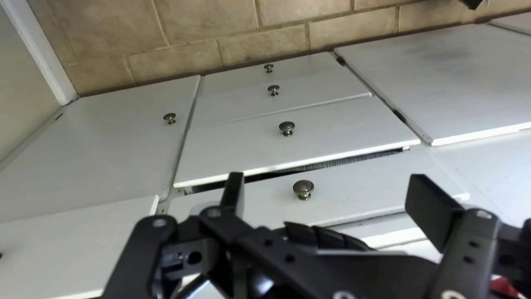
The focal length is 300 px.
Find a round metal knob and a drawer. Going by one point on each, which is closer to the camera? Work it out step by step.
Round metal knob: pixel (303, 186), depth ~ 42.6 cm
Drawer: pixel (349, 128), depth ~ 55.0 cm
Compare the depths: 42.6 < 55.0
Closer: round metal knob
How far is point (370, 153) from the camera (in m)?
0.493
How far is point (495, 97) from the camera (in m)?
0.582
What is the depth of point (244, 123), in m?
0.635
